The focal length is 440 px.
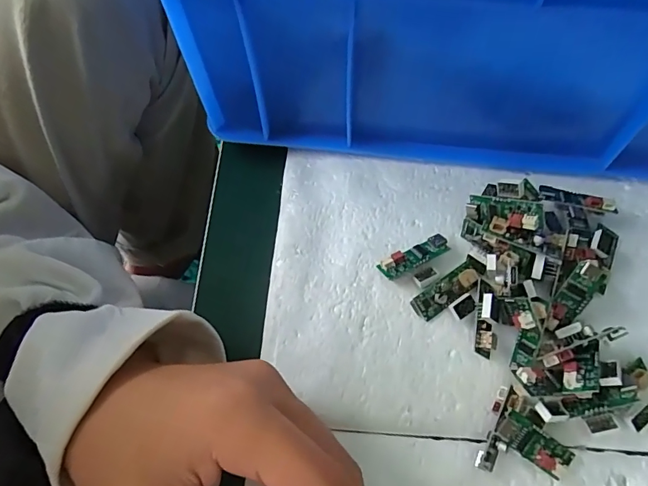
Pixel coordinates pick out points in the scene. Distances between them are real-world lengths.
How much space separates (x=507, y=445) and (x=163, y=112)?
0.305 meters

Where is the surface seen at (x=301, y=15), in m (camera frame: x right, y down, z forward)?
(-0.010, -0.104, 0.201)

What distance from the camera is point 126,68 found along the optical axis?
284 millimetres

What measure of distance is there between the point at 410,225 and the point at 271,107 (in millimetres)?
106

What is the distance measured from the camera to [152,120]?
327 millimetres

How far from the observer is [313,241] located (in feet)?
0.824

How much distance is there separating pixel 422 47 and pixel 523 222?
0.322 ft

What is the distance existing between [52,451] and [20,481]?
0.056m

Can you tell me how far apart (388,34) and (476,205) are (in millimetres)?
96

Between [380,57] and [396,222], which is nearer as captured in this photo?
[380,57]

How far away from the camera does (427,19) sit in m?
0.193

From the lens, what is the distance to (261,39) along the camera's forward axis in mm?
218

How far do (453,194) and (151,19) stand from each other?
0.699 ft

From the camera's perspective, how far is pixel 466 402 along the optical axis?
0.210 meters

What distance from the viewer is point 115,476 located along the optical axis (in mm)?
163

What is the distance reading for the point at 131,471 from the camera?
0.160 m

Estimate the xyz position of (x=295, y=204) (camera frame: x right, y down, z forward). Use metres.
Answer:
(-0.017, -0.023, 0.263)

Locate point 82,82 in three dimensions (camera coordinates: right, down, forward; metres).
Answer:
(-0.152, -0.101, 0.277)

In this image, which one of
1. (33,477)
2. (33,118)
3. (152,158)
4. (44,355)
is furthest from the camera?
(152,158)

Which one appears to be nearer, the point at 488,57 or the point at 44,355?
the point at 44,355

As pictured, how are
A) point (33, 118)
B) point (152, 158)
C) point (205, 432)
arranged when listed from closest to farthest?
1. point (205, 432)
2. point (33, 118)
3. point (152, 158)

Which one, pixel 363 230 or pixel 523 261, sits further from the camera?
pixel 363 230

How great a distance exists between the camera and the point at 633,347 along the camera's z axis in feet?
0.706
